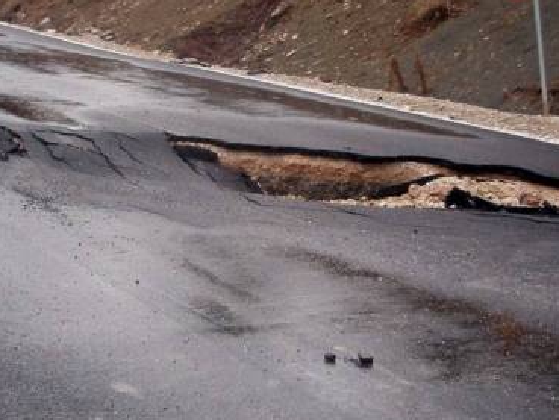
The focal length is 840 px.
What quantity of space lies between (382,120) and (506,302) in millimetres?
5129

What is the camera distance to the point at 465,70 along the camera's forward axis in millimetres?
12694

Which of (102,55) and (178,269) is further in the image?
(102,55)

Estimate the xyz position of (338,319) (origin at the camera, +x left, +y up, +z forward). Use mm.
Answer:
(-273, -506, 3948)

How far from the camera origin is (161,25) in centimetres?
2049

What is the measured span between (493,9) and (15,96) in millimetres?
8344

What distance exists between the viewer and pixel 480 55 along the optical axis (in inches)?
508

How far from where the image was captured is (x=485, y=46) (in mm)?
13063

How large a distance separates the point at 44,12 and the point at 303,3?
1212 cm

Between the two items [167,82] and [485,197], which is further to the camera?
[167,82]

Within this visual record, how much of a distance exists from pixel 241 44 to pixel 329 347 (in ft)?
47.5

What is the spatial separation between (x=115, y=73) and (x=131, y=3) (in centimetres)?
1232

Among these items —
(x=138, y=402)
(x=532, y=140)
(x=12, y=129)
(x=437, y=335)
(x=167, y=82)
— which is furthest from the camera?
(x=167, y=82)

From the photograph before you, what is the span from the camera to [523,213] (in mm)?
6203

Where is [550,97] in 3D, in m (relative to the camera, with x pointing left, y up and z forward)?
(-3.53, 1.46, 11.07)

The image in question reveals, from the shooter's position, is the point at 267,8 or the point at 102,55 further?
the point at 267,8

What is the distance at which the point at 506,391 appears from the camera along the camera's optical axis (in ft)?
10.9

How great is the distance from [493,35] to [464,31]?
26.3 inches

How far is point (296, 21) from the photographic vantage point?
1725 centimetres

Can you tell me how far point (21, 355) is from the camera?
334cm

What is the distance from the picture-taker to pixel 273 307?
4059 mm

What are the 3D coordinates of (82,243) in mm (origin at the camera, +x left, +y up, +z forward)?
(1126, -190, 4776)

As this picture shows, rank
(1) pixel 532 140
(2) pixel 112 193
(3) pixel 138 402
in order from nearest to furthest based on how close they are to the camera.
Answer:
(3) pixel 138 402, (2) pixel 112 193, (1) pixel 532 140
